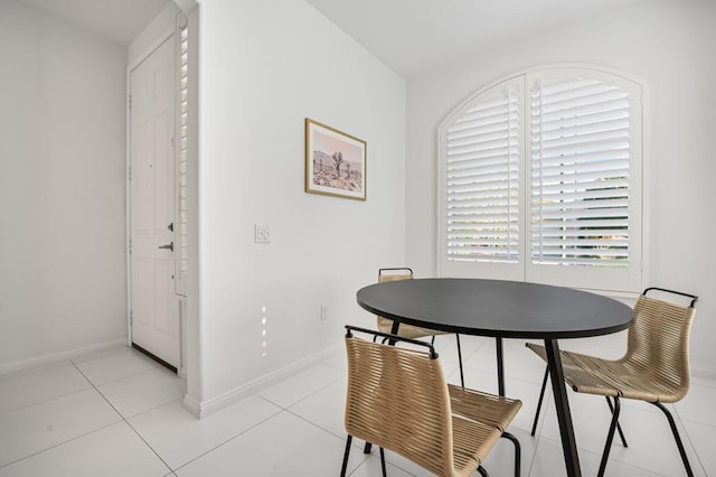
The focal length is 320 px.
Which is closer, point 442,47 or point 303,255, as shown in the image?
point 303,255

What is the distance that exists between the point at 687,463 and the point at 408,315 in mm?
1314

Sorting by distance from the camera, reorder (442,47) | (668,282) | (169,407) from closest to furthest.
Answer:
(169,407) < (668,282) < (442,47)

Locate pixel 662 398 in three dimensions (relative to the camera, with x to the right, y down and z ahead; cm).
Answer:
(121, 63, 125)

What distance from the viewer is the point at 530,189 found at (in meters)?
2.94

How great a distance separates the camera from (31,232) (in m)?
2.54

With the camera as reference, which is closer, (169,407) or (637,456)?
(637,456)

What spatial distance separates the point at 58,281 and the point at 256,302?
1914 mm

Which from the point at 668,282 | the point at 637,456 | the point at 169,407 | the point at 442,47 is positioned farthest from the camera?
the point at 442,47

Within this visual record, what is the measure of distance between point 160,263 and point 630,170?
3926 mm

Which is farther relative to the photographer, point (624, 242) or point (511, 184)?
point (511, 184)

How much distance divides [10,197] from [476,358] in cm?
394

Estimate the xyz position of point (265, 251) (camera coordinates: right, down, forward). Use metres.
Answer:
(-0.65, 0.09, 2.21)

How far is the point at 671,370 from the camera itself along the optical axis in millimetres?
1371

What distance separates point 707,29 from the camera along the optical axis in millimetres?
2334

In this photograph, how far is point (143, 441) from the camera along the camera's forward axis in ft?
5.32

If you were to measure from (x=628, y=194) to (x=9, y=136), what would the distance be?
192 inches

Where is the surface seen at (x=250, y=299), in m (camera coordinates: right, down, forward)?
(-0.72, 0.41, 2.12)

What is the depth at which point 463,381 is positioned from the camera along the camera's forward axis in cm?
226

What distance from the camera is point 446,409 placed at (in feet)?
2.90

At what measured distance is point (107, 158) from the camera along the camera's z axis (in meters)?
2.96

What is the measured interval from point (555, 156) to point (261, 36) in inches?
102

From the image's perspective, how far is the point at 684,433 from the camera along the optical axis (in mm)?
1699
